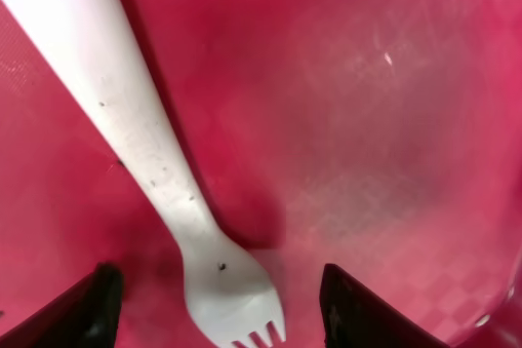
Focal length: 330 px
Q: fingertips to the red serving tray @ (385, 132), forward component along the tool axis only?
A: 0.025 m
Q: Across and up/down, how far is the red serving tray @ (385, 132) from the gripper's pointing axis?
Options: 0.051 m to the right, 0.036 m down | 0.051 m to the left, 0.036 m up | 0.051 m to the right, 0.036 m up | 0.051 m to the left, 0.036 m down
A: 0.051 m to the right, 0.036 m up
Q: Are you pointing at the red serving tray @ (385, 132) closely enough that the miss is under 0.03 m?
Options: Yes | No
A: No
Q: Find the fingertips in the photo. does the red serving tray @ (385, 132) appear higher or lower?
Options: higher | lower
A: higher
